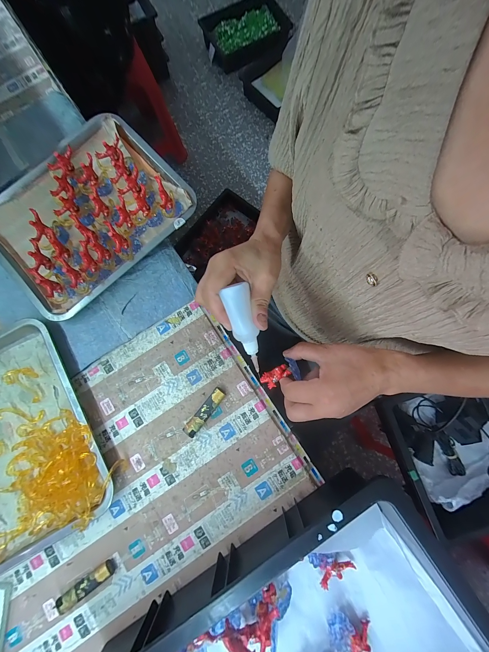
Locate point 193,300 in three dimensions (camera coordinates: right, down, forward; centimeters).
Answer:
(-8.4, -4.3, 38.4)

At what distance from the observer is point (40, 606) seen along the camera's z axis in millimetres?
316

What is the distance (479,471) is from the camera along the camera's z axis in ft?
1.85

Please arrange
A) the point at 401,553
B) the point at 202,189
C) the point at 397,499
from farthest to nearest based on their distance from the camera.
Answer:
1. the point at 202,189
2. the point at 401,553
3. the point at 397,499

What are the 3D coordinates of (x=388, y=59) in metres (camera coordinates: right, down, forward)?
(0.093, -0.173, 0.151)

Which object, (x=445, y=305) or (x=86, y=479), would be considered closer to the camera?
(x=445, y=305)

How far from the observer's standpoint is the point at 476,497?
534 mm

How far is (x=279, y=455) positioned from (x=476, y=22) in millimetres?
419

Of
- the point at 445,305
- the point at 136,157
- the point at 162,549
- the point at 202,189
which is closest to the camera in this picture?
the point at 445,305

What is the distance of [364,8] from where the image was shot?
0.509 ft

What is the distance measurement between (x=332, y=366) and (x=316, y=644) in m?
0.37

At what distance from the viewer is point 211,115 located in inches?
49.53

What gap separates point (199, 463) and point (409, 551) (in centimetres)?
29.1

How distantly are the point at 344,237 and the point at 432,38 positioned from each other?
0.422ft

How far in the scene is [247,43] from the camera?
1.20 meters

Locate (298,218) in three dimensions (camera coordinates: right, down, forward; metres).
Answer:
(0.071, -0.141, 0.304)

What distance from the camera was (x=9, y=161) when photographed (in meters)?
0.43

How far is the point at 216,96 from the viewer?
128.0 centimetres

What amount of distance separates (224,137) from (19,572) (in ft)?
5.39

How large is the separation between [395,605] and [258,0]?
90.59 inches

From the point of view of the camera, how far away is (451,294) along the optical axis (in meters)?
0.19

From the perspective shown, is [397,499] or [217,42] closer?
[397,499]

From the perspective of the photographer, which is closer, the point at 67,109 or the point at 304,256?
the point at 304,256
